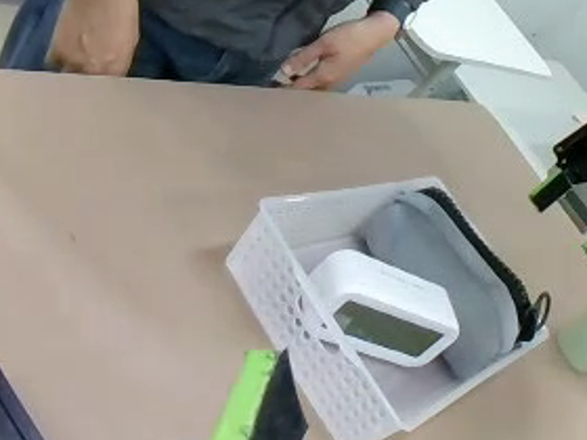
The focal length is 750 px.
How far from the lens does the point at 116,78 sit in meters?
0.721

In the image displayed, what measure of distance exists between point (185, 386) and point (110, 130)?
24.9cm

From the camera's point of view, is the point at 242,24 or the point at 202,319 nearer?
the point at 202,319

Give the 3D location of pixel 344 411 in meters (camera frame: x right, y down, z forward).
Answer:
(0.037, 0.154, 0.595)

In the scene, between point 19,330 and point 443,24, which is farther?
point 443,24

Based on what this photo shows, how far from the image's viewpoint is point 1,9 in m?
2.279

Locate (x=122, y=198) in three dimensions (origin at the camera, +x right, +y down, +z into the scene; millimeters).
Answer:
(-146, -17, 632)

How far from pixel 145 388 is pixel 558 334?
59.6cm

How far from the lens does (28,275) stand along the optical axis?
525mm

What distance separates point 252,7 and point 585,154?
40.6 cm

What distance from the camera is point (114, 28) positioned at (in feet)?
2.260

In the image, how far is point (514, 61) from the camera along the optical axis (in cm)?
173.8

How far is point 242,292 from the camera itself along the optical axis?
0.652 m

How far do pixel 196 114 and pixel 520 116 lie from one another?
121.3 cm

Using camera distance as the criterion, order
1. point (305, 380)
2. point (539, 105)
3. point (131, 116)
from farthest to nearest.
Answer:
point (539, 105) > point (131, 116) > point (305, 380)

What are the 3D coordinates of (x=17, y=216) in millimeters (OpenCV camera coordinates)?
(-210, 1, 551)

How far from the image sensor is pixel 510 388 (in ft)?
2.589

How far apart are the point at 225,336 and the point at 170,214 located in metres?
0.121

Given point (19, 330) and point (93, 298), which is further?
point (93, 298)

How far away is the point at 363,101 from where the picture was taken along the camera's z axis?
1023 mm

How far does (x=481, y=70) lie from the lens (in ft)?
5.425

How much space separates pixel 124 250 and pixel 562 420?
53.0 centimetres

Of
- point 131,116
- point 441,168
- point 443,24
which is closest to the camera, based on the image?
point 131,116
